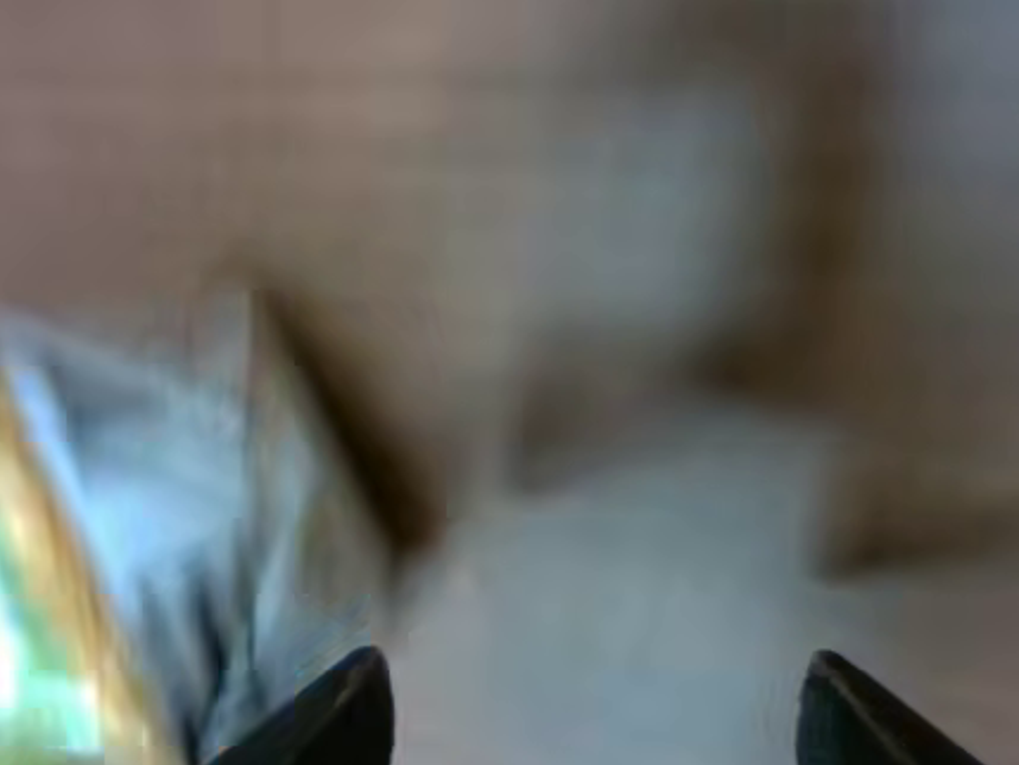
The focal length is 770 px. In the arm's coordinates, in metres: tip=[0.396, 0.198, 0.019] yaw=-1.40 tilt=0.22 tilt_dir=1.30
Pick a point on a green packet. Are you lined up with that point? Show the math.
Green packet: at (53, 580)
Going straight down, the gripper lands at: (625, 580)
Error right in the image ≈ -0.108 m
Error up in the image ≈ -0.014 m
Image right, in the arm's axes = (cos(yaw), sin(yaw)) = (cos(-1.40), sin(-1.40)) = (0.170, -0.985)
Image up, in the arm's axes = (-sin(yaw), cos(yaw)) = (0.985, 0.170)
Move = error right · image right + error up · image up = -0.108 · (0.170, -0.985) + (-0.014) · (0.985, 0.170) = (-0.032, 0.104) m
Goal = tip + move = (0.396, 0.198) + (-0.032, 0.104) = (0.364, 0.302) m
Length of the move = √((-0.032)² + 0.104²) = 0.109 m
Lined up (within 0.02 m)? 0.109 ≥ 0.02, so no
